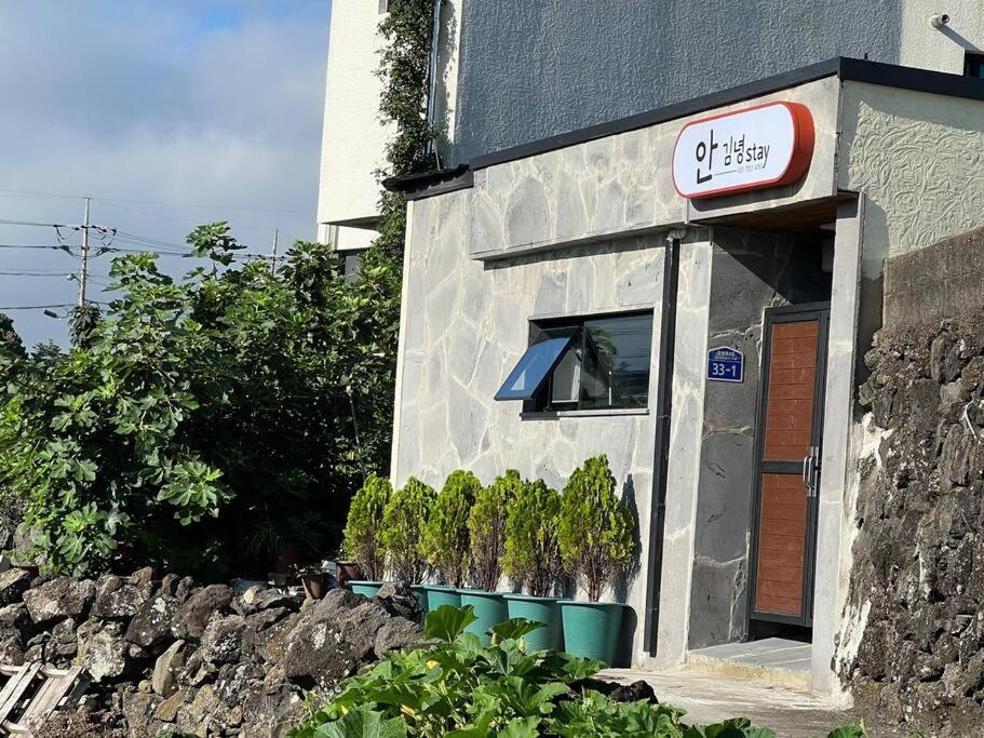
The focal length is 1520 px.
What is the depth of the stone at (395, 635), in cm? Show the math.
Opposite edges: (374, 638), (421, 638)
Physical size ≈ 27.0 cm
Size in the image = 421 − 374 = 47 px
Depth = focal length × physical size ÷ size in the image = 1520 × 27.0 ÷ 47 = 873.2 cm
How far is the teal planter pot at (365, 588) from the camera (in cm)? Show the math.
Opposite edges: (348, 583), (382, 586)
Physical size ≈ 30.2 cm
Size in the image = √((382 − 348)² + (586 − 583)²) = 34 px
Depth = focal length × physical size ÷ size in the image = 1520 × 30.2 ÷ 34 = 1350.1 cm
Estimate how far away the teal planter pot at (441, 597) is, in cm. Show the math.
Opposite edges: (426, 598), (460, 598)
Physical size ≈ 29.0 cm
Size in the image = 460 − 426 = 34 px
Depth = focal length × physical size ÷ size in the image = 1520 × 29.0 ÷ 34 = 1296.5 cm
